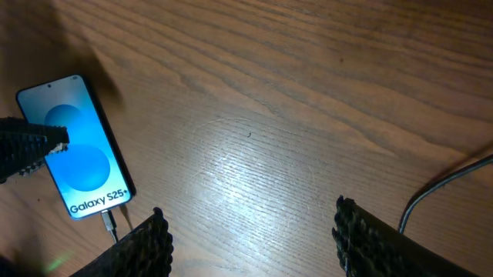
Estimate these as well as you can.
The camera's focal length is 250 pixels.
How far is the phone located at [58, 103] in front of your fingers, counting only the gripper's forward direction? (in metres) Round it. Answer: approx. 0.19m
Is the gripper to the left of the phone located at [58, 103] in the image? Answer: no
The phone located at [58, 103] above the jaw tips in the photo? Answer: yes
